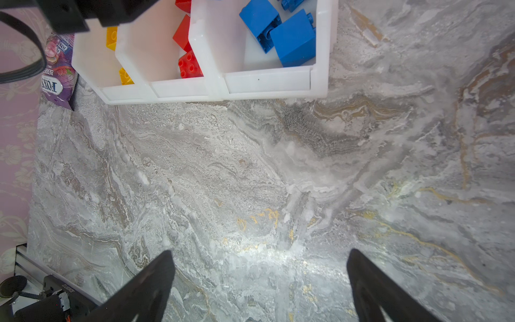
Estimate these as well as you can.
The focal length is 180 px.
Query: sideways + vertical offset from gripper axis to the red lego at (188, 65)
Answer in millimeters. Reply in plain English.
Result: The sideways and vertical offset from the gripper's axis to the red lego at (188, 65) is 95 millimeters left and 81 millimeters up.
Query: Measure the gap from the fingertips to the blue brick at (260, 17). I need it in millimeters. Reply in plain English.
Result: Right now, the blue brick at (260, 17) is 215 millimeters from the gripper tips.
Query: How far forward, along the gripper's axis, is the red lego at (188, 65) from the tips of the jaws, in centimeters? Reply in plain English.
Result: Counting only the direction the gripper points, the red lego at (188, 65) is ahead of the jaw tips by 21.9 centimeters.
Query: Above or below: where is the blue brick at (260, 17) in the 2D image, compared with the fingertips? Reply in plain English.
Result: The blue brick at (260, 17) appears above the fingertips in the 2D image.
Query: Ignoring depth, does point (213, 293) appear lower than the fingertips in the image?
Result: Yes.
